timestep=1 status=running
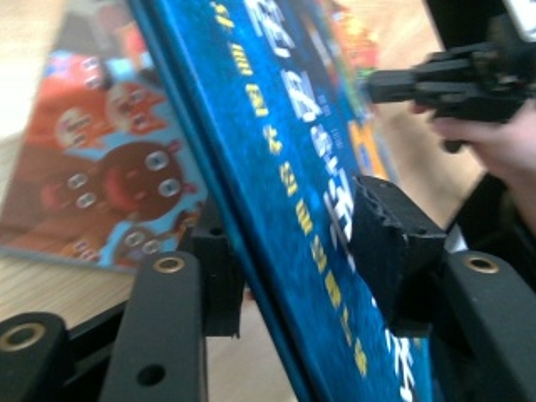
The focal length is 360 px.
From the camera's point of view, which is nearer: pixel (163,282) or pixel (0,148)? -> pixel (163,282)
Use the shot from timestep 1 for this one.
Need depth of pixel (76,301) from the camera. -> about 7.0 inches
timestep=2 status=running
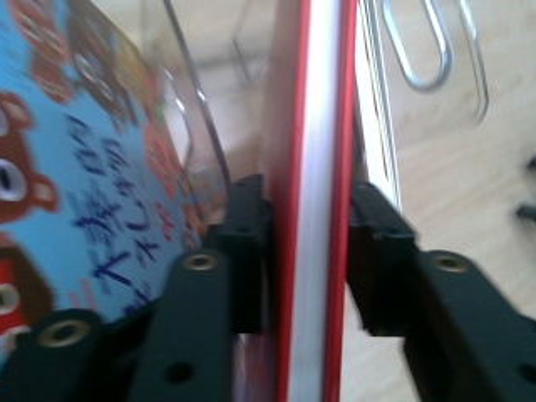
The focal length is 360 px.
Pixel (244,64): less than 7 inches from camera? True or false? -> false
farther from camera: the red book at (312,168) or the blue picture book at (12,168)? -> the blue picture book
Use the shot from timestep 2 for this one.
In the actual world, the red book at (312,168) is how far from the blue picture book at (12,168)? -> about 3.3 inches
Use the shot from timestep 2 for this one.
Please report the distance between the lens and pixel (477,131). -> about 15.9 inches
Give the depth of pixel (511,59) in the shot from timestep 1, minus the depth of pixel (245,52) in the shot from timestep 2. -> -2.0 inches
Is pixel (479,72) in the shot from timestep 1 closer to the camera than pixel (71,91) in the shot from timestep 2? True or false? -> false
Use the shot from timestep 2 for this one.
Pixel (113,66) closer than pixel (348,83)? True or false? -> false
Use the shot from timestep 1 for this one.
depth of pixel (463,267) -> about 2.8 inches
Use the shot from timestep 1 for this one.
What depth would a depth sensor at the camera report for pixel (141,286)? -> about 2.6 inches
